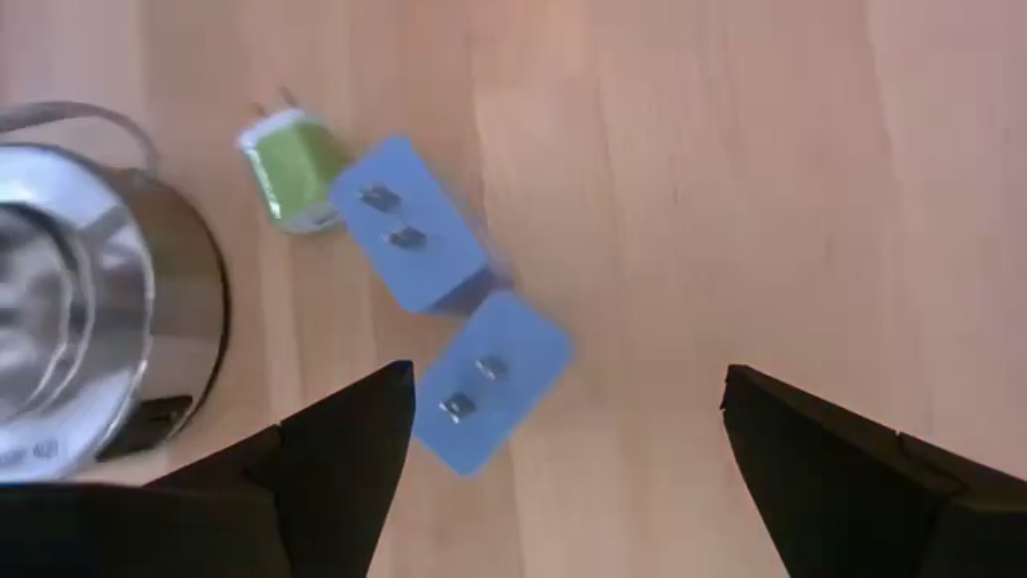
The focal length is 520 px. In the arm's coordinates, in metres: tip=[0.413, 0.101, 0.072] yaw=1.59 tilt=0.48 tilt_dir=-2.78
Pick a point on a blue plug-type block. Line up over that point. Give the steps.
Blue plug-type block: at (493, 374)
Where the gripper would land: (585, 370)
Gap right in the image ≈ -0.022 m
Gap up in the image ≈ 0.000 m
Image right, in the arm's axes = (cos(yaw), sin(yaw)) = (cos(1.59), sin(1.59)) = (-0.019, 1.000)
Image up, in the arm's axes = (-sin(yaw), cos(yaw)) = (-1.000, -0.019)
Move = gap right * image right + gap up * image up = -0.022 * (-0.019, 1.000) + 0.000 * (-1.000, -0.019) = (0.000, -0.022) m
New position = tip + move = (0.413, 0.101) + (0.000, -0.022) = (0.413, 0.079) m
Distance to move = sqrt(0.000^2 + (-0.022)^2) = 0.022 m
Lined up before the move (within 0.02 m)? 0.022 >= 0.02, so no
